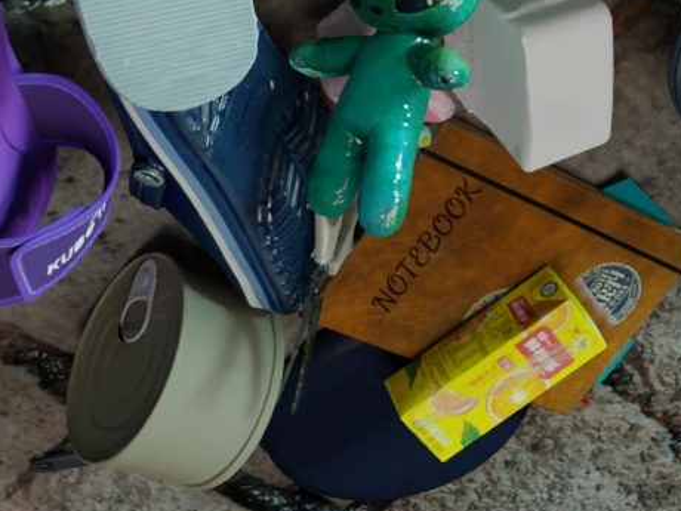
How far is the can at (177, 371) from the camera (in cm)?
81.6
